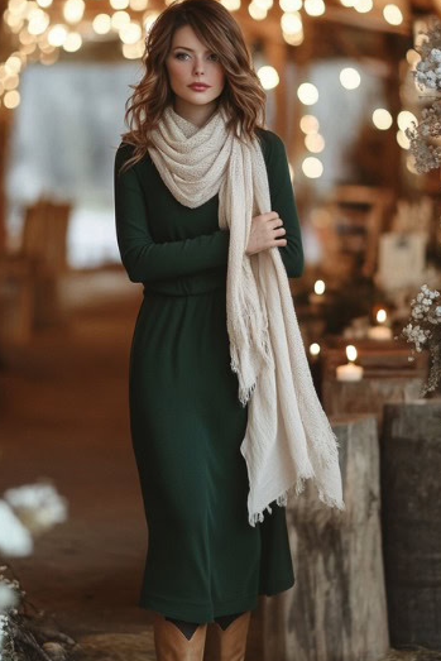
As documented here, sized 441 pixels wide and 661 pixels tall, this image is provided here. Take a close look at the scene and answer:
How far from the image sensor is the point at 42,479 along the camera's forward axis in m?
10.7

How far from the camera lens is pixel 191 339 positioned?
204 inches

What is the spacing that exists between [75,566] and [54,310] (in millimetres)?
14046

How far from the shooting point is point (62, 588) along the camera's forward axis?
25.6 ft

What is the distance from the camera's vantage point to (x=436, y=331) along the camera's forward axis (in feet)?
17.2

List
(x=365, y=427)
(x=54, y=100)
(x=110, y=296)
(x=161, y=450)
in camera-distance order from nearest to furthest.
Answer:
1. (x=161, y=450)
2. (x=365, y=427)
3. (x=110, y=296)
4. (x=54, y=100)

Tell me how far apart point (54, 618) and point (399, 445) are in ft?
4.04

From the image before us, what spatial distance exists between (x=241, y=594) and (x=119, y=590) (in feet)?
8.51

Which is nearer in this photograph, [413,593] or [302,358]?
[302,358]

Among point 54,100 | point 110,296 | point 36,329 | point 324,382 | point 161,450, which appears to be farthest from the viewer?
point 54,100

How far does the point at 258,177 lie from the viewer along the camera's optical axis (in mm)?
5193

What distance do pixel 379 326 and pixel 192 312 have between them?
3967 mm

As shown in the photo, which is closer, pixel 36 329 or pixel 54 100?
pixel 36 329

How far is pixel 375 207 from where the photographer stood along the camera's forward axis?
16.5 metres

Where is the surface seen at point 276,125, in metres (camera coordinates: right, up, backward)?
(0.52, 1.92, -21.67)

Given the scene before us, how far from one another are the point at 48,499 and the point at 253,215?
2.45m

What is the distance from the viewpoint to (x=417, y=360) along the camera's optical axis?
26.7ft

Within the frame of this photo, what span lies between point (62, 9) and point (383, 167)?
3.94 metres

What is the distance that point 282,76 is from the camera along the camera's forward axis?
21335 millimetres

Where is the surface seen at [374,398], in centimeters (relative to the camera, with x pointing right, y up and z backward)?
(50, -22, -746)

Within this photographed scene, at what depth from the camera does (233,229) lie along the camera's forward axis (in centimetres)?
502

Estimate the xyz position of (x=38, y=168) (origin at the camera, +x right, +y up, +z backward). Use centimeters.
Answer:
(-294, 261, -3730)

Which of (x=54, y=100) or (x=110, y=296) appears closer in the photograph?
(x=110, y=296)
